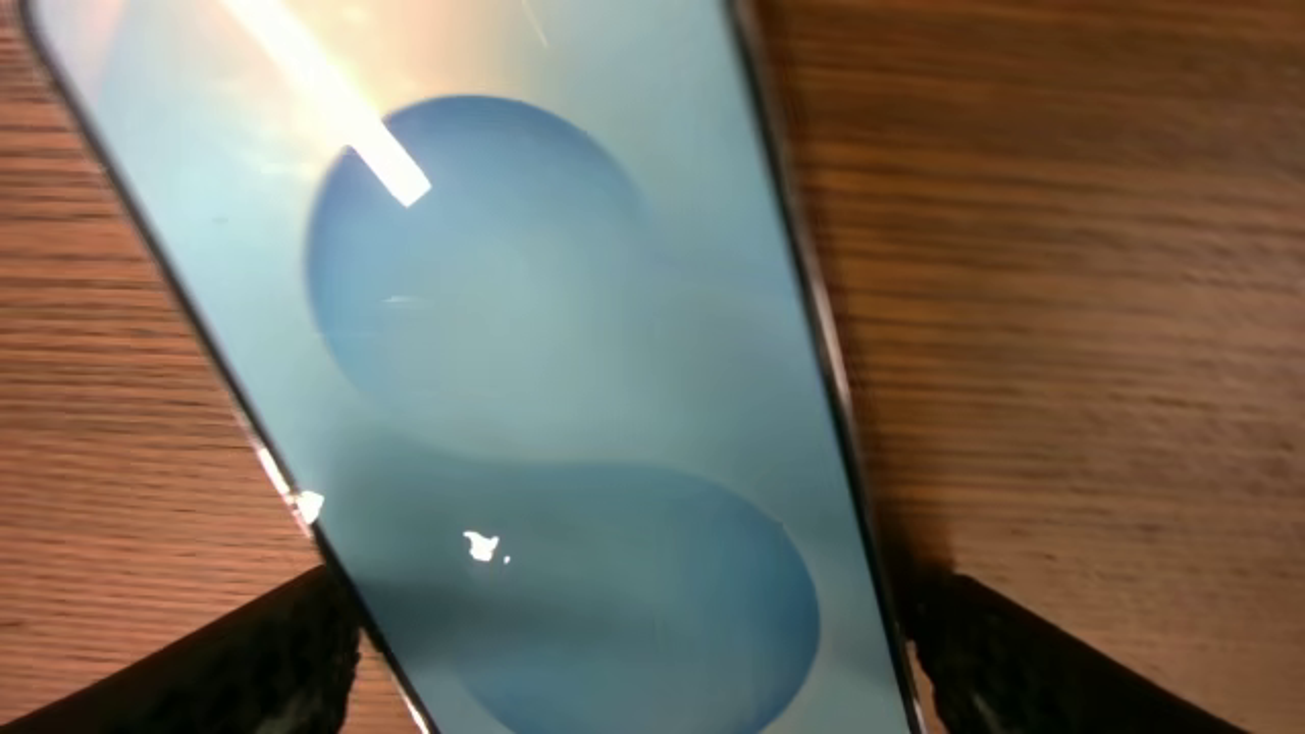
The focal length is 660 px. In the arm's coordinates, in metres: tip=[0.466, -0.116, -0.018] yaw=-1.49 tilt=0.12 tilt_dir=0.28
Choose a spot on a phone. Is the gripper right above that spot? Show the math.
Phone: pixel (451, 186)
Spot straight below the gripper: (647, 602)
Error right in the image ≈ -0.022 m
Error up in the image ≈ 0.058 m
Image right, in the arm's axes = (cos(yaw), sin(yaw)) = (cos(-1.49), sin(-1.49)) = (0.081, -0.997)
Image up, in the arm's axes = (-sin(yaw), cos(yaw)) = (0.997, 0.081)
Move = error right × image right + error up × image up = -0.022 × (0.081, -0.997) + 0.058 × (0.997, 0.081) = (0.056, 0.027) m
Target = tip + move = (0.466, -0.116) + (0.056, 0.027) = (0.522, -0.089) m
Distance to move = √(0.056² + 0.027²) = 0.062 m
Lined up (within 0.02 m)? 0.062 ≥ 0.02, so no
